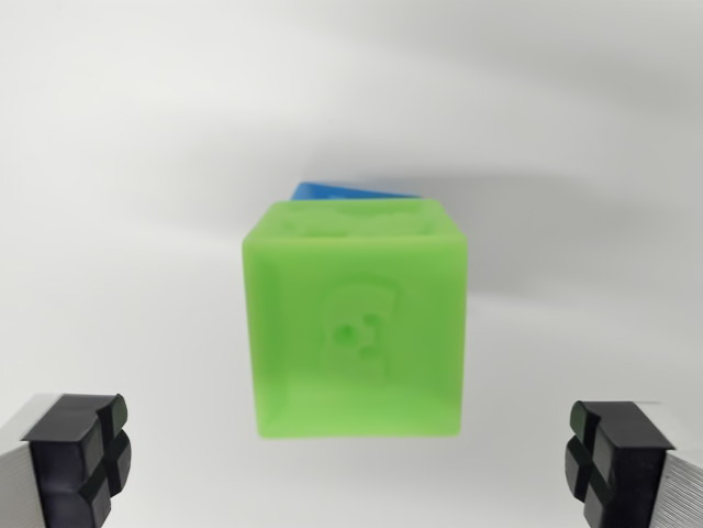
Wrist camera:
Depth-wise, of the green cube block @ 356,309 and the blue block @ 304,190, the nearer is the green cube block.
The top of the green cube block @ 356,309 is 10.3 cm above the table.
